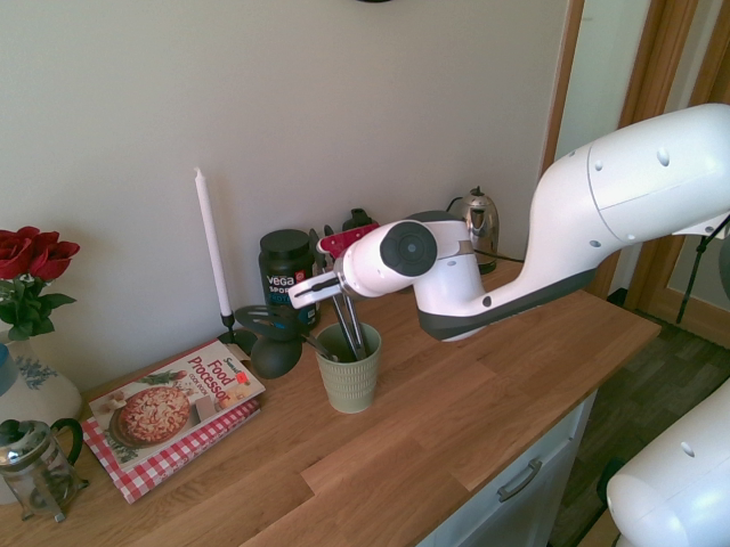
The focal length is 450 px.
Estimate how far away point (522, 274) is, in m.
0.52
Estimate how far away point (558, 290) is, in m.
0.49
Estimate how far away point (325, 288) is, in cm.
68.9
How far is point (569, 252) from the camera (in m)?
0.47
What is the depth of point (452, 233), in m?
0.61
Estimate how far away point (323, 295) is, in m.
0.69
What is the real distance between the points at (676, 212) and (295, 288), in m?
0.49
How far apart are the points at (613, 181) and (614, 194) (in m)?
0.01
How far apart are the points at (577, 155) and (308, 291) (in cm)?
39.3
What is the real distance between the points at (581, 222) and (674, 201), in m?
0.08
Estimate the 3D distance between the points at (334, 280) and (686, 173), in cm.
44.6
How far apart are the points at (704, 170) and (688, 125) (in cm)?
4.0
